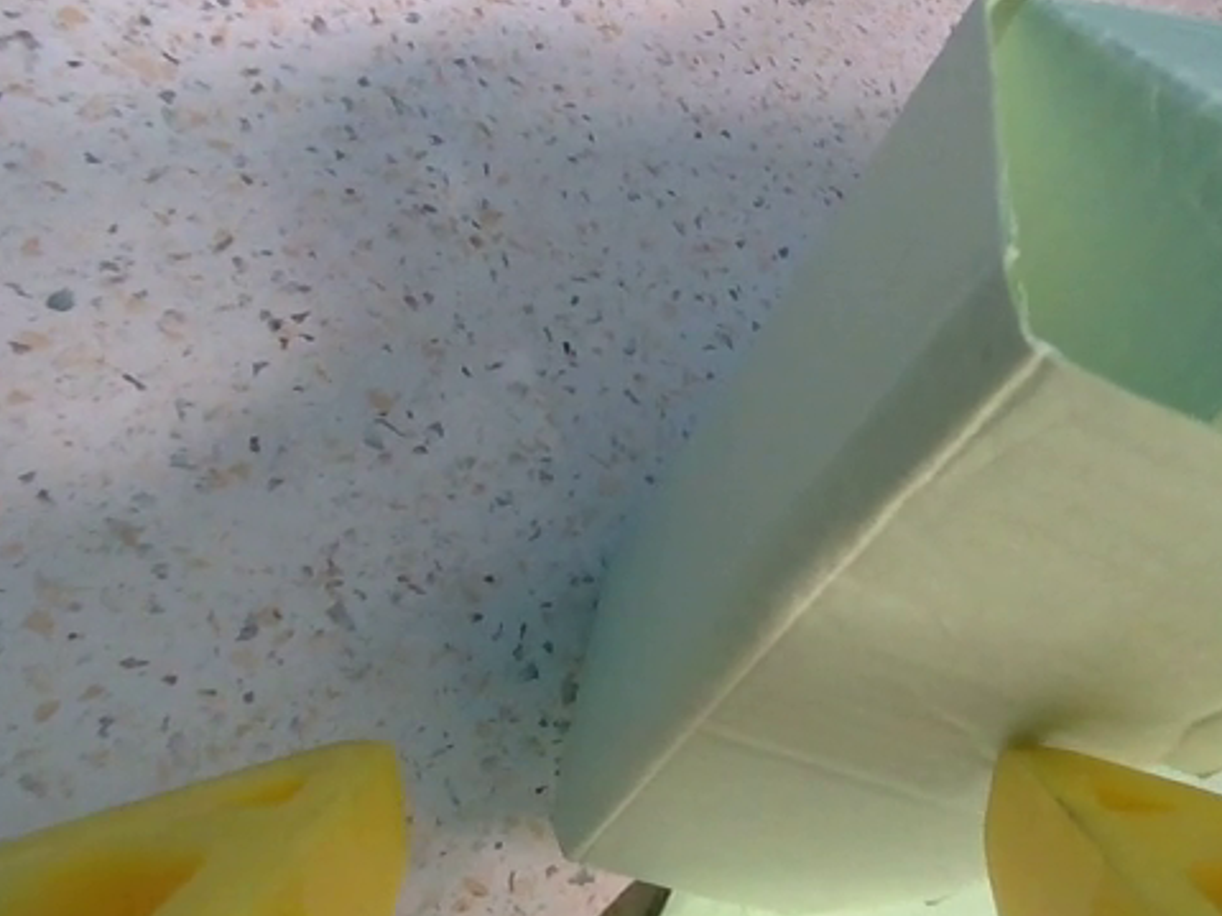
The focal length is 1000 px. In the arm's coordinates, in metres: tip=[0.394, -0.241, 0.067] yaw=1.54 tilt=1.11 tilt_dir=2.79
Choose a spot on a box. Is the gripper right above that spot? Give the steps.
Box: pixel (891, 651)
Going straight down, the gripper lands at: (482, 862)
Offset right in the image ~ 0.005 m
Offset up in the image ~ 0.008 m
Image right, in the arm's axes = (cos(yaw), sin(yaw)) = (cos(1.54), sin(1.54)) = (0.031, 1.000)
Image up, in the arm's axes = (-sin(yaw), cos(yaw)) = (-1.000, 0.031)
Move = offset right * image right + offset up * image up = 0.005 * (0.031, 1.000) + 0.008 * (-1.000, 0.031) = (-0.008, 0.005) m
New position = tip + move = (0.394, -0.241) + (-0.008, 0.005) = (0.386, -0.236) m
Distance to move = sqrt((-0.008)**2 + 0.005**2) = 0.009 m
Lined up (within 0.02 m)? 0.009 < 0.02, so yes
